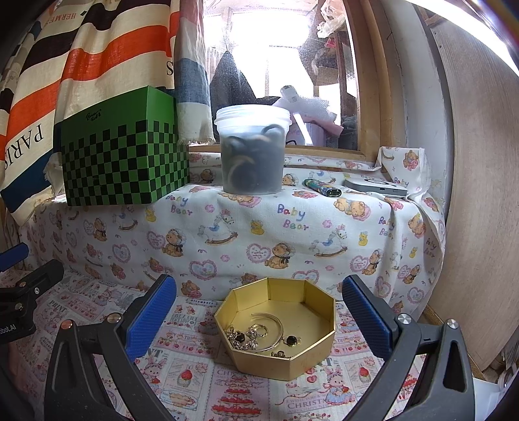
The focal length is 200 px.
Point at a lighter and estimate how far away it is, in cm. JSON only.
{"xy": [325, 189], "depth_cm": 23.4}
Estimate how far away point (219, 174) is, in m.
0.311
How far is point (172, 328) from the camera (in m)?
0.193
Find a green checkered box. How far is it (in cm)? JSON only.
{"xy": [121, 151], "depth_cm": 17.3}
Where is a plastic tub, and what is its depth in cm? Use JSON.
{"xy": [253, 132], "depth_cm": 20.4}
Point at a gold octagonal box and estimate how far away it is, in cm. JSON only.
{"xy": [305, 310], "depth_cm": 22.7}
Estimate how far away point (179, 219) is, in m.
0.222
